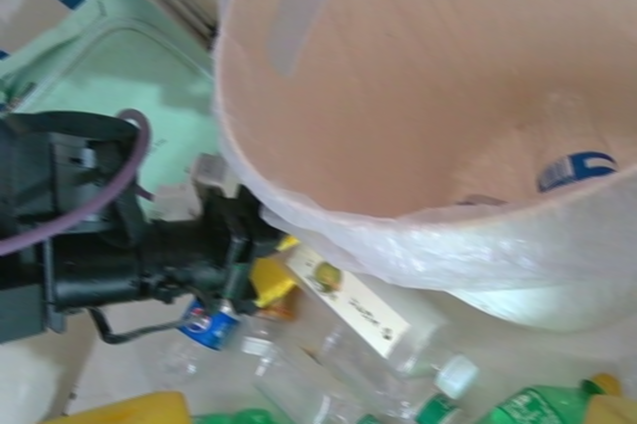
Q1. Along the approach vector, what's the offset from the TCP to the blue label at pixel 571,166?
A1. 30.4 cm

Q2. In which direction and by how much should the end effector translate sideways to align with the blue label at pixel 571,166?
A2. Right: 15.2 cm

